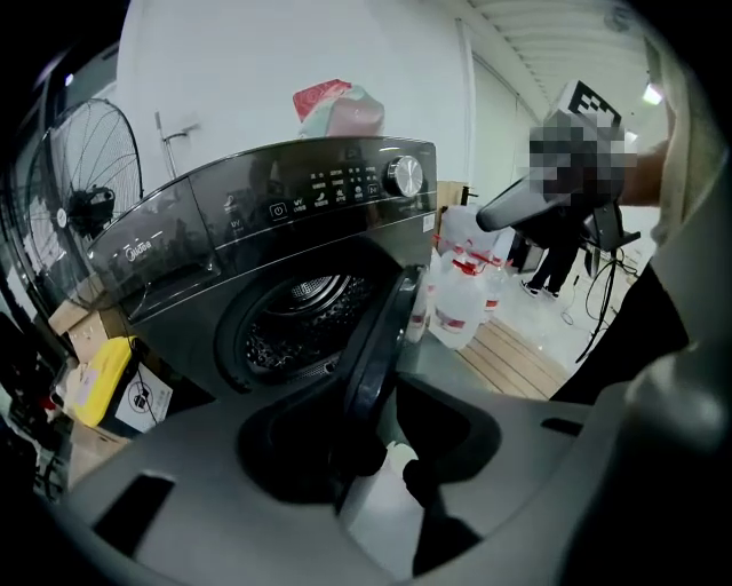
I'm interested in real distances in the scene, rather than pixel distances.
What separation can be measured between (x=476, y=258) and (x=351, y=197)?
0.792 metres

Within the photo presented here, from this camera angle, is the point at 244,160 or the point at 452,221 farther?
the point at 452,221

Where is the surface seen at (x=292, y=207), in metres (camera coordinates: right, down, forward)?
(-0.090, -0.104, 0.189)

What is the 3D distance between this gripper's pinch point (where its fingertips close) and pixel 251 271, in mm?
199

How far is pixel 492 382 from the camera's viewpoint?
74.2 centimetres

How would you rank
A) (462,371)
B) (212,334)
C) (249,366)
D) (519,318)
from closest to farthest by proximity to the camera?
(212,334) < (249,366) < (462,371) < (519,318)

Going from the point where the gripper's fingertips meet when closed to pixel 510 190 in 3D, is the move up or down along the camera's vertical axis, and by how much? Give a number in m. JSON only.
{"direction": "up", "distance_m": 0.148}

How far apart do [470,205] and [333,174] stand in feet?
5.462

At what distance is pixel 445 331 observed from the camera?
2.839 ft

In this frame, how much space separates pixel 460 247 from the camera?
1093mm

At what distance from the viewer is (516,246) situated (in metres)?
1.867

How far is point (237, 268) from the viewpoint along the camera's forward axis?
0.189 meters

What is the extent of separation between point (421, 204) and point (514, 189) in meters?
0.200

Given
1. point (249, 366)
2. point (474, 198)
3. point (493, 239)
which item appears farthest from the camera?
point (474, 198)

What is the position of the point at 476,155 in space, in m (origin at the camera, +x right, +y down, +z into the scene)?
(1.200, -1.500, 1.386)

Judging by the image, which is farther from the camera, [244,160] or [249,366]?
[249,366]

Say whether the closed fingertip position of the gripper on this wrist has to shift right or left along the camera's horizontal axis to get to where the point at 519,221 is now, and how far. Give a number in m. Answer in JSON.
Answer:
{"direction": "right", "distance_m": 0.135}

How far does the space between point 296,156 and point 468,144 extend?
72.31 inches

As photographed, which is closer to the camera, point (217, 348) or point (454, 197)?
point (217, 348)

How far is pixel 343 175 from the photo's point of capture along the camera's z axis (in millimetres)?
200

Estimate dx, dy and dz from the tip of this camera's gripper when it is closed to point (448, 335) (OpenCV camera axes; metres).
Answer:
(0.439, 0.179, 0.754)

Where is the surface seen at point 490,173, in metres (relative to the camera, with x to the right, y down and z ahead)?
(1.592, -1.536, 1.667)

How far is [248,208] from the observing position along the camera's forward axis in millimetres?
164

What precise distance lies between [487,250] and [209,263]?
1.419 metres

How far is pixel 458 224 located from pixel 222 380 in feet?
5.197

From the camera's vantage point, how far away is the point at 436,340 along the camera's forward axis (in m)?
0.904

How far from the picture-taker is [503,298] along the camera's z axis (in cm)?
145.0
